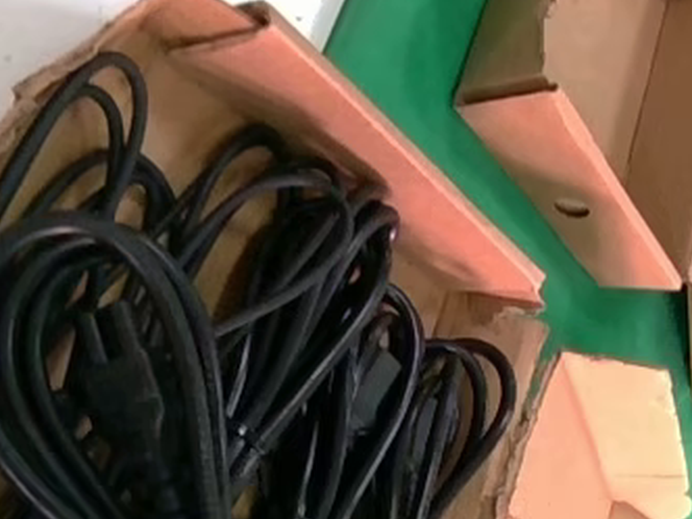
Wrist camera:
In this image, the depth of point [609, 472] is roughly 45.3 centimeters.
Point [263, 342] is more remote from the camera than point [48, 265] by 4.8 centimeters.
In this image, the depth of point [534, 449] is roughly 36.8 centimeters.
Looking through the camera, point [530, 436] is about 36.3 centimeters away.
The depth of point [111, 63] is 22.8 centimeters.
The z-distance from the camera to point [55, 401] is 21.1 centimeters.
